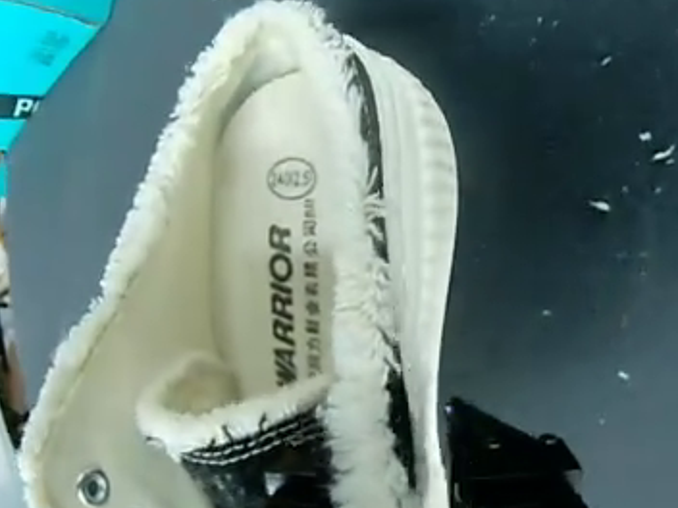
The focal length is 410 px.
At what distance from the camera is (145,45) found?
193mm

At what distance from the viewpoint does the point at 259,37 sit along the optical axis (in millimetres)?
96

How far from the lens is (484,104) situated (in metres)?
0.11

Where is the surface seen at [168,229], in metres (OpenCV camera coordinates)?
(-0.045, -0.006, 0.100)

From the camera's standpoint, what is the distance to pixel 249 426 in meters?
0.08

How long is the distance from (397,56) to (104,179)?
185 millimetres

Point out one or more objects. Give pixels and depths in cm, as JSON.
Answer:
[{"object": "shoe", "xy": [253, 306], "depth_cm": 11.6}]

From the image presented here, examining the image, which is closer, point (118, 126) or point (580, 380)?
point (580, 380)

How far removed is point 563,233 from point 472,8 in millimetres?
77

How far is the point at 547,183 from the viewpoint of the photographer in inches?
3.98

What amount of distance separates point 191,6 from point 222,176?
12.8 centimetres

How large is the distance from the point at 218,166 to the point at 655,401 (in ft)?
0.48

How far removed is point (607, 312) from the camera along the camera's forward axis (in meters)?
0.10

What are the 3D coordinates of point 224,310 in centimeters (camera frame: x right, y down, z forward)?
(-3.4, 1.6, 11.7)

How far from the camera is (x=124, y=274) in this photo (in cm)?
9.0

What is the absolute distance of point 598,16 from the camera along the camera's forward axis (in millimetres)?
89

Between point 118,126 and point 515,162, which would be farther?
point 118,126
